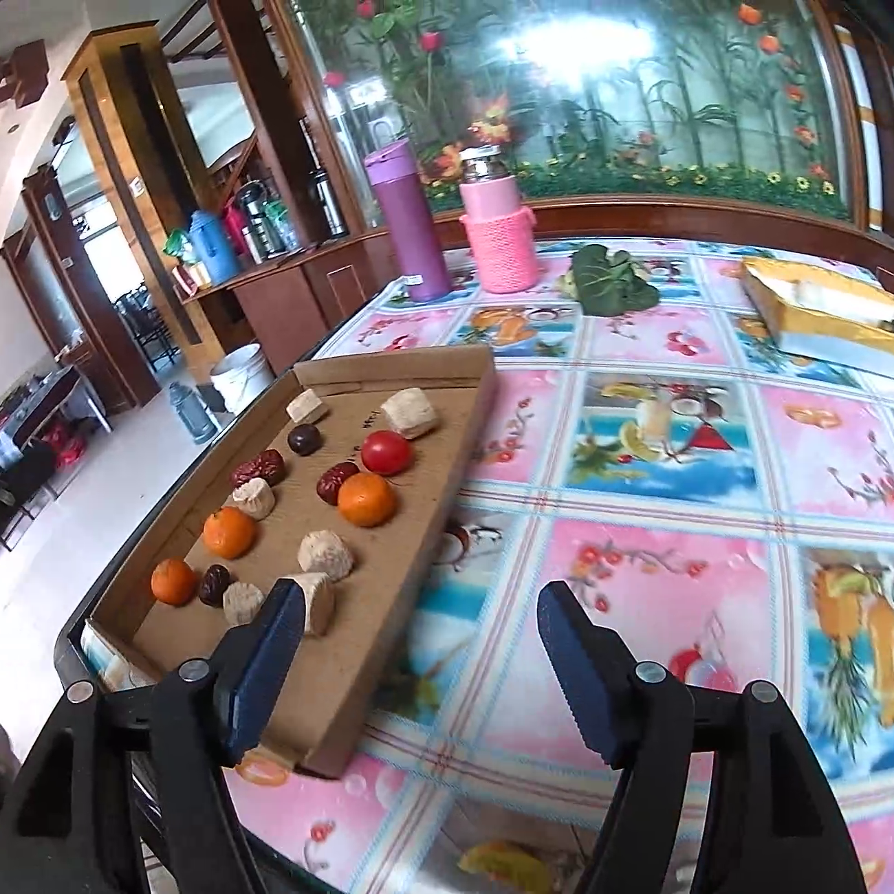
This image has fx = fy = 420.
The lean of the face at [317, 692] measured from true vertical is 90 degrees.
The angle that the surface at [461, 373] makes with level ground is 88 degrees.
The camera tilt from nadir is 52 degrees.
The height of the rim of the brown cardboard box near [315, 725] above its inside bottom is 3.3 centimeters.
